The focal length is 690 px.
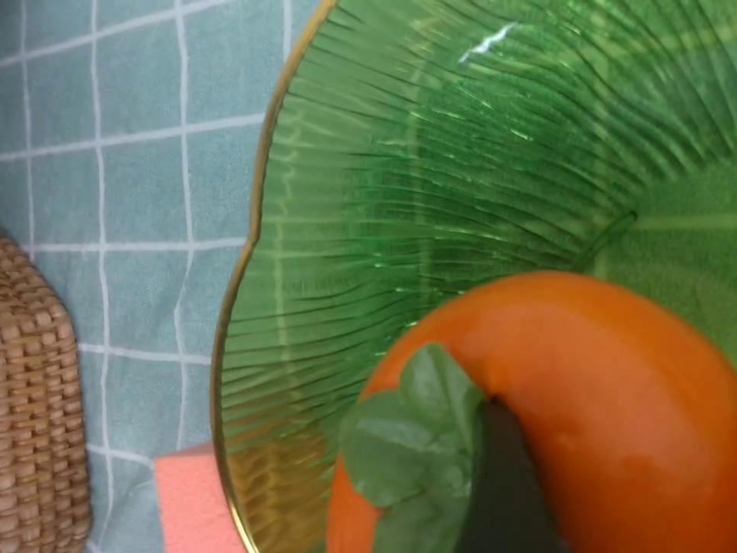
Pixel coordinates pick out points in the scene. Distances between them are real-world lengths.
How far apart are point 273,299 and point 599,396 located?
0.335 ft

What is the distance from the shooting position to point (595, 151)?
0.533 ft

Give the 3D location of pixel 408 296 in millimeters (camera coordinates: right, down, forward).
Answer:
(11, 5, 189)

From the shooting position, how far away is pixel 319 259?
18.3cm

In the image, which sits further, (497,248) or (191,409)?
(191,409)

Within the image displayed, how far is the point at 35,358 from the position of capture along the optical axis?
26.3 cm

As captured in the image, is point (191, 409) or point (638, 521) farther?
point (191, 409)

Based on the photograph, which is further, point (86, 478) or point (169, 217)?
point (86, 478)

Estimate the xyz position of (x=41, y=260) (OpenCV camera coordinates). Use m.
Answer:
(-0.135, -0.006, 0.291)

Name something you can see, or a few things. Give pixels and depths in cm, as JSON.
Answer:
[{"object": "ribbed plate", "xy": [444, 153], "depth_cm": 17.6}, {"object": "persimmon", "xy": [599, 399], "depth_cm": 9.8}]

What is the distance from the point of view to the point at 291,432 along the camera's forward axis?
18.8 centimetres

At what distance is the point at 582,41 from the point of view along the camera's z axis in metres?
0.154

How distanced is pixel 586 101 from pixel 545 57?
1.4cm

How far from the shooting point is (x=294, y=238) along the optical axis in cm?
17.9

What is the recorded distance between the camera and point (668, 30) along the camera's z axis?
145mm

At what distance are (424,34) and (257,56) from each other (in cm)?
7.7

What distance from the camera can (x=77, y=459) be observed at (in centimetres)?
27.4

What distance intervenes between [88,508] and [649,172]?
241 millimetres
